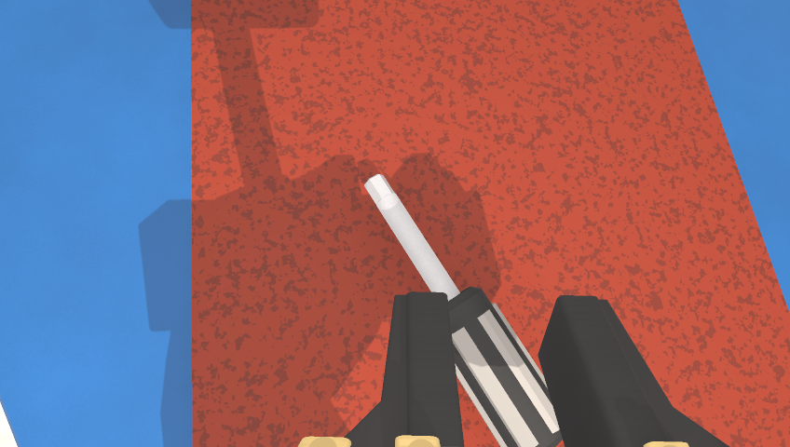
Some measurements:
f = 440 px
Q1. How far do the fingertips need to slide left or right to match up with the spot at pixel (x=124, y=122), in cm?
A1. left by 13.9

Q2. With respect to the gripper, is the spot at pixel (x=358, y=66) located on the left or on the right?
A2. left

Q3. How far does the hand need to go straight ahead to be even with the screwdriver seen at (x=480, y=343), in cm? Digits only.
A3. 2.9

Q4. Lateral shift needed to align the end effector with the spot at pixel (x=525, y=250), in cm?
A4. right by 3.2

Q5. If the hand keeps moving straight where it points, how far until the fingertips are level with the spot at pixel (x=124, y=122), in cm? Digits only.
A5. 10.3

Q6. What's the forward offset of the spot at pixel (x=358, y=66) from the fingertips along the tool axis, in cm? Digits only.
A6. 14.0

